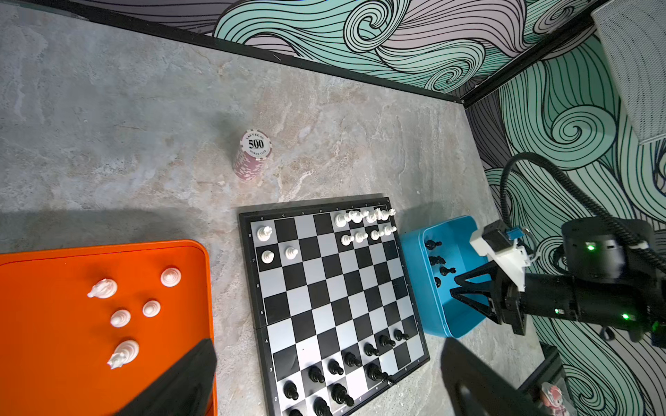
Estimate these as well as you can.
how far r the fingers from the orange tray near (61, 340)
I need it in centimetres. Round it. 29 centimetres
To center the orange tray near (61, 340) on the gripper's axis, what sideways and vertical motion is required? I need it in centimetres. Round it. Left by 25 centimetres, down by 11 centimetres
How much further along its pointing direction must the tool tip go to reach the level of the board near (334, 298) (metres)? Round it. 0.20 metres
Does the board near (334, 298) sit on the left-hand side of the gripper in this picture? Nope
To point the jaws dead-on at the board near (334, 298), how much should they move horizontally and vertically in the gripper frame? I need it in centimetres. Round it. Right by 1 centimetre, down by 18 centimetres
